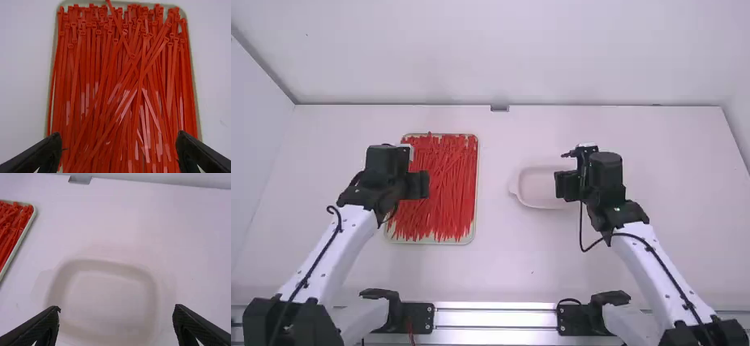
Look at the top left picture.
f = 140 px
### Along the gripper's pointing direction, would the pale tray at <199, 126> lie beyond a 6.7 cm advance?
Yes.

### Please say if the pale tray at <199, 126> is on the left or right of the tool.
Right!

